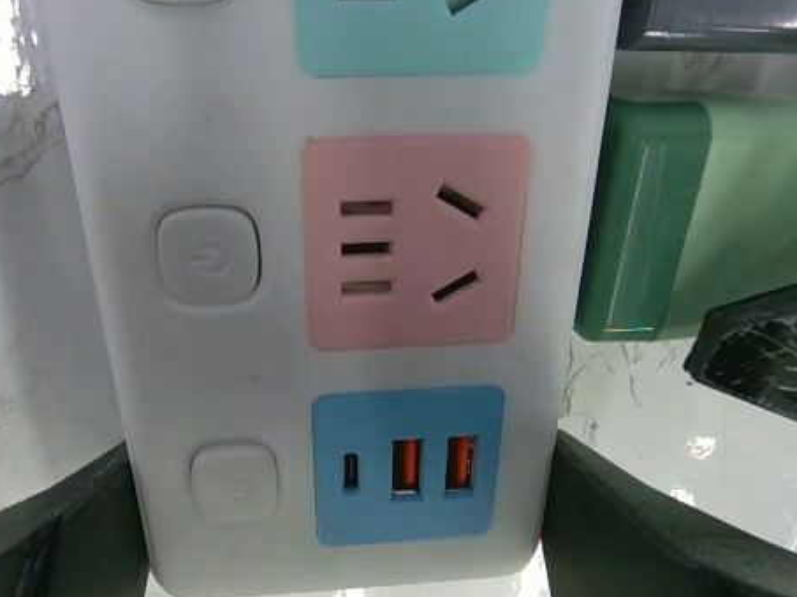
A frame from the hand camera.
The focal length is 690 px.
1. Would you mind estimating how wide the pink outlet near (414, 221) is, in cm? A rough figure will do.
Looks like 3 cm.
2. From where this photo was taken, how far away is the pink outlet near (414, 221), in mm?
Its depth is about 103 mm.
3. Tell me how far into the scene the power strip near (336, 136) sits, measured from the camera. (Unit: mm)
96 mm or so.
